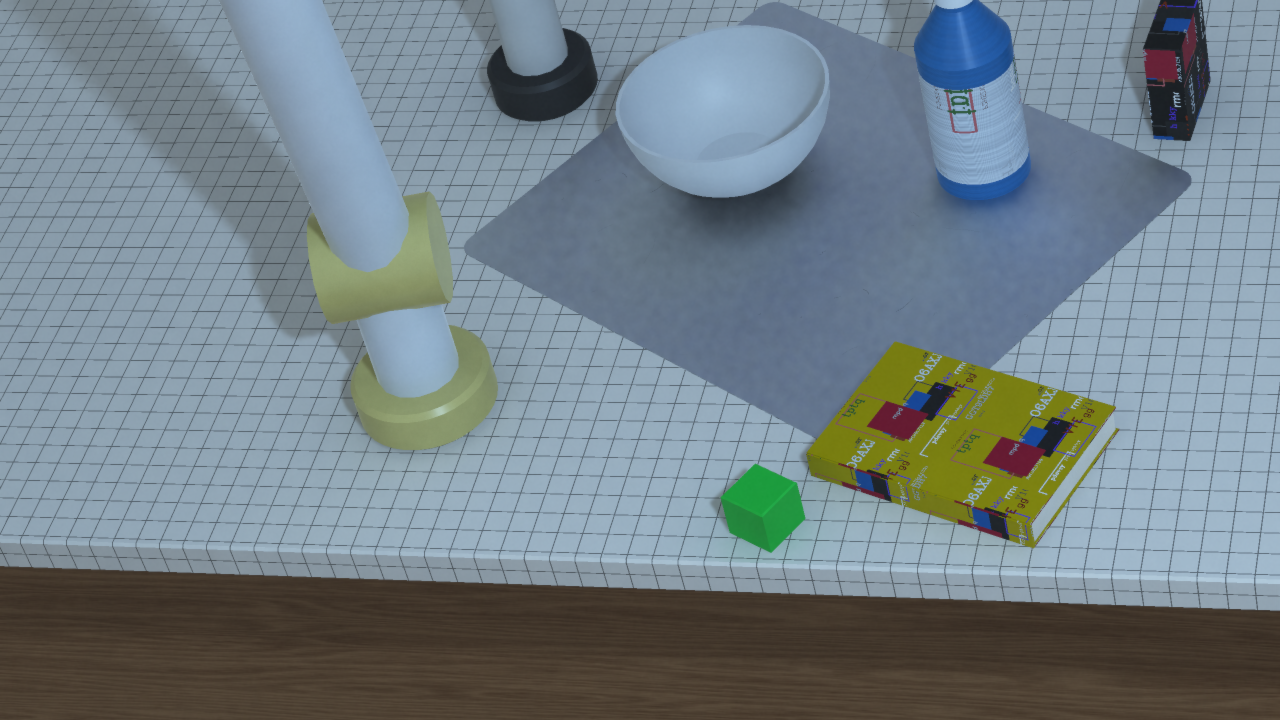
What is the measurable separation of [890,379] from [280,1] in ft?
1.688

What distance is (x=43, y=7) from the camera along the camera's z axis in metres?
2.821

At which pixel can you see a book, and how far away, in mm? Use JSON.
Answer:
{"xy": [963, 443], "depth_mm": 2169}

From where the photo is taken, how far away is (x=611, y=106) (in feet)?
8.382

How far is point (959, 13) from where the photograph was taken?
229.4cm

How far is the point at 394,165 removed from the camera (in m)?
2.556

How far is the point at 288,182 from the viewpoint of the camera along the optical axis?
8.423ft

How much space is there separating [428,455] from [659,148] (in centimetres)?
32.8

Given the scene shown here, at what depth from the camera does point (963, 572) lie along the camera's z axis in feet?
6.945

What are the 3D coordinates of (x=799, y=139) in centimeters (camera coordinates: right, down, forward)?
(11.7, -16.1, 238.0)

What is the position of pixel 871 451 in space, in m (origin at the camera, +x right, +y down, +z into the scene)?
(0.155, 0.061, 2.181)

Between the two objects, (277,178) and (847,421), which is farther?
(277,178)

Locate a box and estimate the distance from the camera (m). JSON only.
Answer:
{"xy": [1176, 68], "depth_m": 2.339}

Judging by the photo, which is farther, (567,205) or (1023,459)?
(567,205)

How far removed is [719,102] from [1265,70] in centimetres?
41.2

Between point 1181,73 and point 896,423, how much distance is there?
36.0cm

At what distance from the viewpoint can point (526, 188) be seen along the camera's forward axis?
2501 mm

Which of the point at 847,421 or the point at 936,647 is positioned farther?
the point at 936,647

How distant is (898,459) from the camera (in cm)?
217.1
